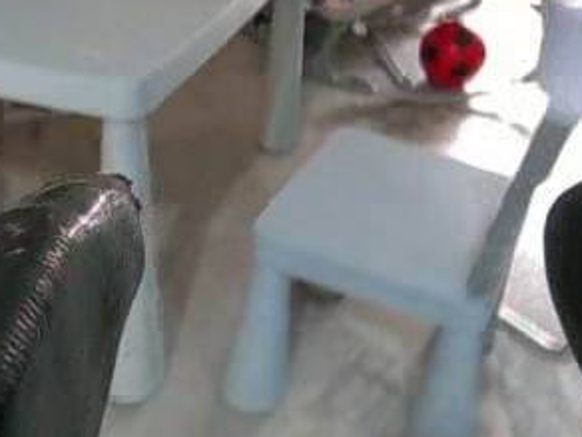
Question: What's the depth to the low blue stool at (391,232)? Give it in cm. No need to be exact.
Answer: around 94 cm

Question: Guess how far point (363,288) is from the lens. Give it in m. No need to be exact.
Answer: around 0.91 m

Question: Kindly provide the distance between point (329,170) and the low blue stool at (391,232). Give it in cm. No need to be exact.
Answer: around 14 cm

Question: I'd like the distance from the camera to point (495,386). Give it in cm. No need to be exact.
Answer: around 116 cm

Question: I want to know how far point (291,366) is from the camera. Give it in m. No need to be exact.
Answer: around 1.16 m

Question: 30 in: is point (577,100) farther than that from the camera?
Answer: no

